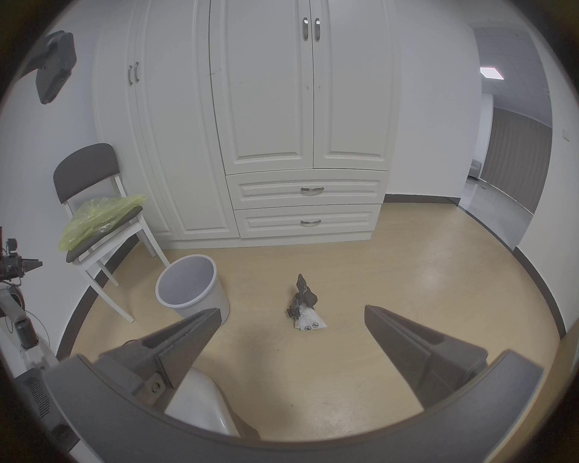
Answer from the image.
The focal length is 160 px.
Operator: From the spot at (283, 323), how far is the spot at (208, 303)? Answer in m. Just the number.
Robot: 0.292
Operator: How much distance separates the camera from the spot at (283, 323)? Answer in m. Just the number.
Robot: 0.553
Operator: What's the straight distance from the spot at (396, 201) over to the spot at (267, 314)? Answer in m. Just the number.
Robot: 1.559
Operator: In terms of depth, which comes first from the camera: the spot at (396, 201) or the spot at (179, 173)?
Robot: spot at (179, 173)
